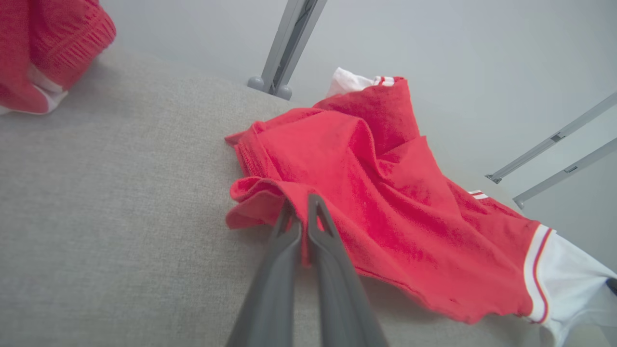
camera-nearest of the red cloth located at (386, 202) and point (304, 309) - Point (304, 309)
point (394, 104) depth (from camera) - 22.8 centimetres
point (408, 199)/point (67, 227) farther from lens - Point (408, 199)
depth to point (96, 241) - 13.1 centimetres
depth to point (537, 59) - 59.3 centimetres
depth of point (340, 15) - 49.9 centimetres
